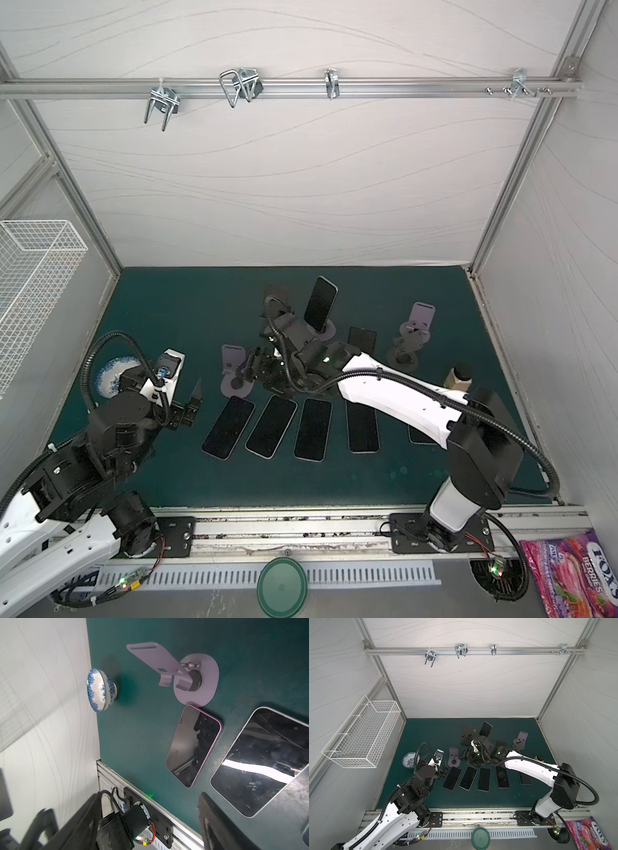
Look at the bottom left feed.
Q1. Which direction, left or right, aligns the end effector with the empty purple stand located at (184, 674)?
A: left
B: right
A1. B: right

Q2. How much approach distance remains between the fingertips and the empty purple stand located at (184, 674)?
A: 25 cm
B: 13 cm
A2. B: 13 cm

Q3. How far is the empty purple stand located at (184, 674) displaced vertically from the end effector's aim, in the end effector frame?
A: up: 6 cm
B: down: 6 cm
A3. A: up: 6 cm

